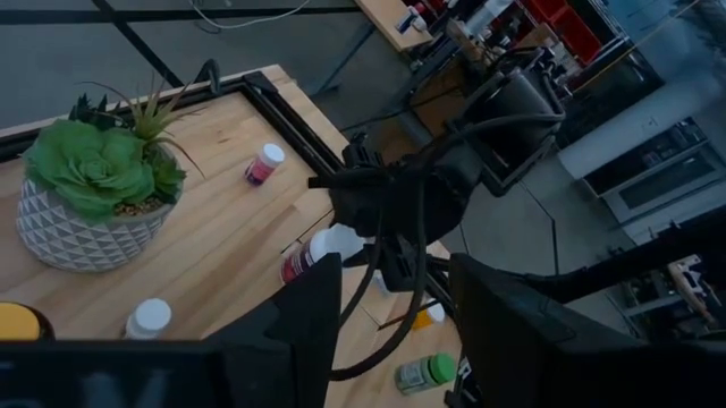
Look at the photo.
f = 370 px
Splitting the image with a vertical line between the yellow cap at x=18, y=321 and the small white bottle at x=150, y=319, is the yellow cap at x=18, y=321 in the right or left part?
Left

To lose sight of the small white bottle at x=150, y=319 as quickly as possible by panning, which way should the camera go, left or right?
Right

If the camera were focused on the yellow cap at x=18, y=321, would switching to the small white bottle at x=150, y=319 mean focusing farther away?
Yes

